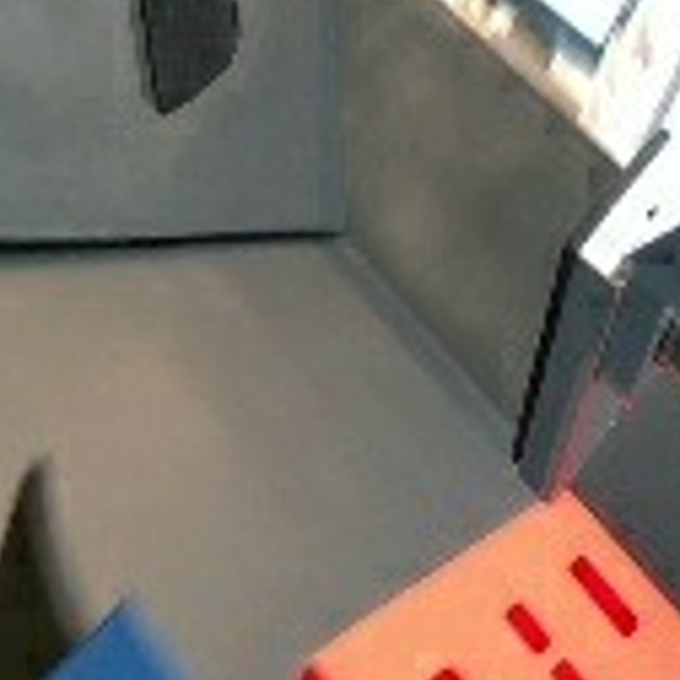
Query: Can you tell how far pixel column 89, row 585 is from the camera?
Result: approximately 31 cm
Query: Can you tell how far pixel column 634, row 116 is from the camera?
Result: approximately 60 cm
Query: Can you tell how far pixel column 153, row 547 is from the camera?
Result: approximately 34 cm
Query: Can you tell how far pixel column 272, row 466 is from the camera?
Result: approximately 41 cm
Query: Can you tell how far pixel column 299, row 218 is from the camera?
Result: approximately 61 cm
